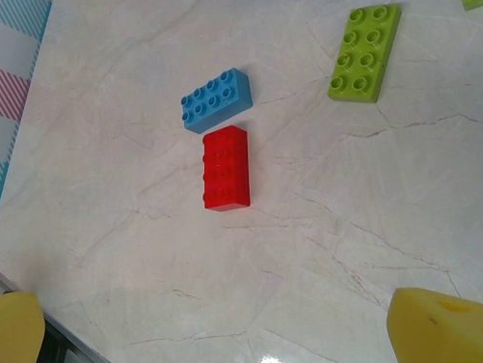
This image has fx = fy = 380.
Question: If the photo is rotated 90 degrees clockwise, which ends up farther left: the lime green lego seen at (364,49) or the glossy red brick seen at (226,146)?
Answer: the glossy red brick

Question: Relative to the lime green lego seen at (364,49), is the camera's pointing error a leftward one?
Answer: yes

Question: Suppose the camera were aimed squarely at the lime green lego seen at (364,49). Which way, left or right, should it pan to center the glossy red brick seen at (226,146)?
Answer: left

